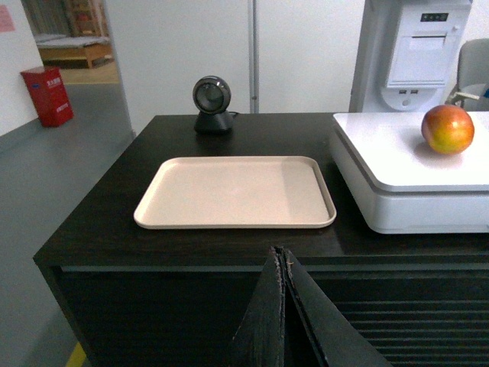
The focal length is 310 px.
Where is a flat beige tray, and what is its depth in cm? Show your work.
Location: (235, 190)
Endpoints: (144, 193), (328, 192)
Size in pixels = sqrt((328 - 144)**2 + (193 - 192)**2) = 184 px
Physical size ~ 30.3 cm
Distance = focal length * physical size / size in pixels = 310 * 30.3 / 184 = 51.0 cm
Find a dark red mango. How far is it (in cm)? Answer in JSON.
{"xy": [446, 128], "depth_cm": 41.3}
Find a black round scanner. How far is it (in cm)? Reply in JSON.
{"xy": [211, 102], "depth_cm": 73.7}
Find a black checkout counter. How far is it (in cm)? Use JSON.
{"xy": [153, 137], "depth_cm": 75.0}
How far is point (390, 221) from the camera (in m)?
0.39
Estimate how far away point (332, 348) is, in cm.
6.2
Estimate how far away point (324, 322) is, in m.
0.07
